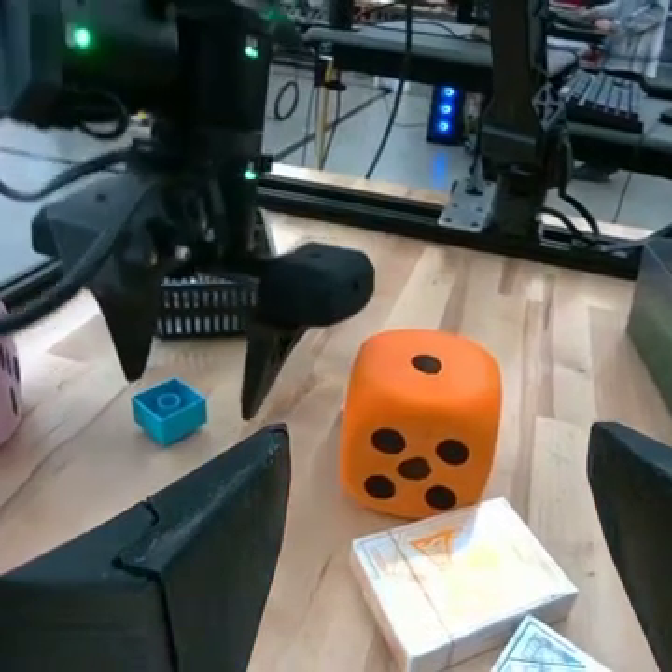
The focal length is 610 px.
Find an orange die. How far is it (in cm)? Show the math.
Pixel: (424, 389)
Endpoints: (344, 414), (497, 434)
Apparent span = sqrt((497 - 344)^2 + (434 - 414)^2) = 154 px
Real span ≈ 7.9 cm
Depth = focal length * real span / apparent span = 610 * 7.9 / 154 = 31.3 cm
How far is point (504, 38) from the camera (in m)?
0.53
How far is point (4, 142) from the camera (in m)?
3.45
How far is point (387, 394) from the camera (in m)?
0.30
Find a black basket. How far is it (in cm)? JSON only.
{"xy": [208, 305], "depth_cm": 44.7}
